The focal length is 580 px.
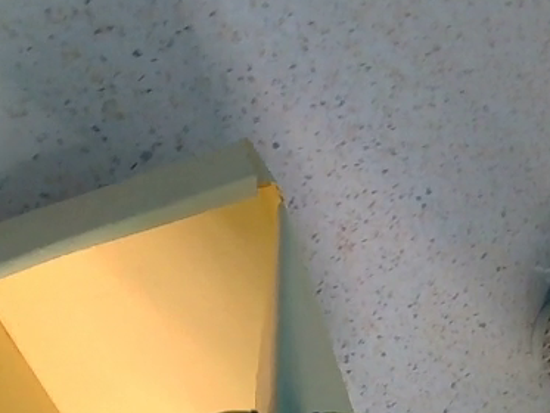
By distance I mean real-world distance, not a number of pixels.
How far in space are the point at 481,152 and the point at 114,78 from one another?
0.232 metres

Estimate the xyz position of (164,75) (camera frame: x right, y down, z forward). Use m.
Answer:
(-0.044, -0.051, 0.230)

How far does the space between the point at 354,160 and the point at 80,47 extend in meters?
0.143

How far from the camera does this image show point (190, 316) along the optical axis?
17.9 cm

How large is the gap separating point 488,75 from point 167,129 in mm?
215

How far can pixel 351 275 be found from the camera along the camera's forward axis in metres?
0.299

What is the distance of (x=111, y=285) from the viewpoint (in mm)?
181

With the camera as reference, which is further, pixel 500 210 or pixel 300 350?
pixel 500 210

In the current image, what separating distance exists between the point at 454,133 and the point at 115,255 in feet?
0.752

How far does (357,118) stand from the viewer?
0.292 metres

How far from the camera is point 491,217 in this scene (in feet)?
1.205

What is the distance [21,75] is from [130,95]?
0.040 metres

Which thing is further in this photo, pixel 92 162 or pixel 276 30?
pixel 276 30

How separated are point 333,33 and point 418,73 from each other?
0.062 m

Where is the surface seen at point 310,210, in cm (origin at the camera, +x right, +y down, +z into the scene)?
(1.7, 0.2, 27.9)

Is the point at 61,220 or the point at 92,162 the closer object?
the point at 61,220

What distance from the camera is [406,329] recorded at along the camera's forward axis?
329 millimetres

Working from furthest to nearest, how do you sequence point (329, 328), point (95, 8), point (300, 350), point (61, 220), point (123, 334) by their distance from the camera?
1. point (329, 328)
2. point (95, 8)
3. point (123, 334)
4. point (61, 220)
5. point (300, 350)

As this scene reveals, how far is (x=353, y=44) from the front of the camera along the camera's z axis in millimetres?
285

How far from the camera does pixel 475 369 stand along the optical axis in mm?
374

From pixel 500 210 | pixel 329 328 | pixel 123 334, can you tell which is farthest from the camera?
pixel 500 210

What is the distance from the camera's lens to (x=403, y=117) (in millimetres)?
311

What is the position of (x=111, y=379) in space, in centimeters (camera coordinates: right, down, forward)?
(-5.6, 5.9, 19.3)
